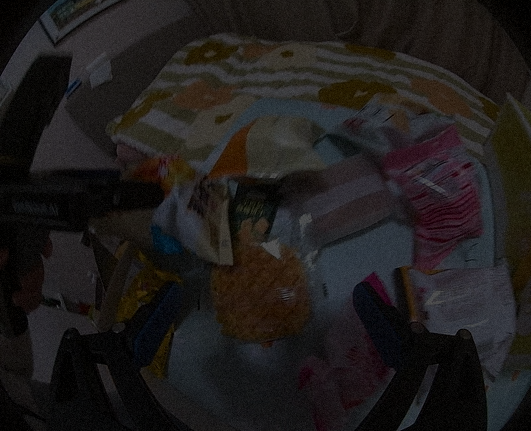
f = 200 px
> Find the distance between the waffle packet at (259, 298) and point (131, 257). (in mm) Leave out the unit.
150
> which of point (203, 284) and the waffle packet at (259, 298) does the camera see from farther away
point (203, 284)
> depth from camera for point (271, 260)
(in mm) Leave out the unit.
155
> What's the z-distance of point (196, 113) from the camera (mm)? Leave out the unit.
610
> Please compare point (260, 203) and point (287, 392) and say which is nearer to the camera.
point (287, 392)
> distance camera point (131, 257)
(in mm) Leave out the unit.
186
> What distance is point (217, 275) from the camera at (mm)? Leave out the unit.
165
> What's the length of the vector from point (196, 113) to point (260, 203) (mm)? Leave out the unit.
606
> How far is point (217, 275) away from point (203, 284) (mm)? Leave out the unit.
34
